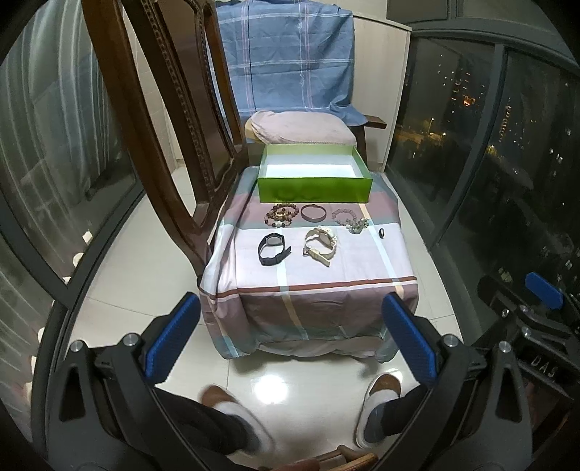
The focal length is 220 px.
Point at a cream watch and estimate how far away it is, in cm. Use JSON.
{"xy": [321, 246], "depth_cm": 43.8}
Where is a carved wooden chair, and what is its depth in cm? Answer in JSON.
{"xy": [141, 137], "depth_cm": 20.2}
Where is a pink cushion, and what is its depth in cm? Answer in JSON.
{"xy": [300, 126], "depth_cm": 74.4}
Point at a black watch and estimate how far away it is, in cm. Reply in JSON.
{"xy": [272, 249], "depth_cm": 43.5}
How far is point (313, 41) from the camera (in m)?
0.895
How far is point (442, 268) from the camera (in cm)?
86.9
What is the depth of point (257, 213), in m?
0.510
